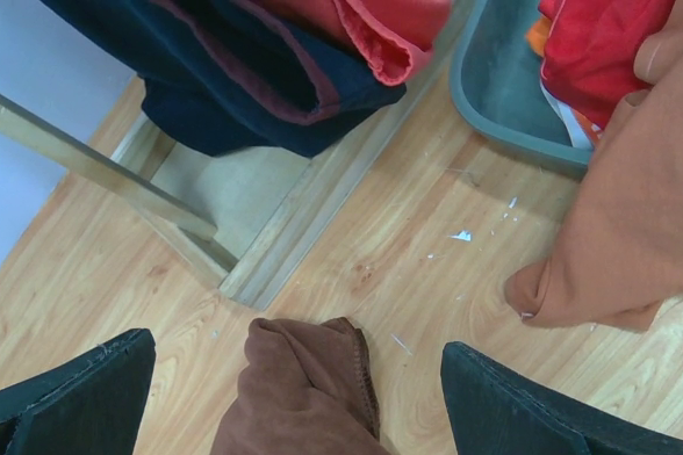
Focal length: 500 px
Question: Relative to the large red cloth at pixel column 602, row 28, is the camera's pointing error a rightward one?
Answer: no

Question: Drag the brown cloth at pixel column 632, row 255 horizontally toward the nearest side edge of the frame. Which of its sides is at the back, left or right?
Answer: left

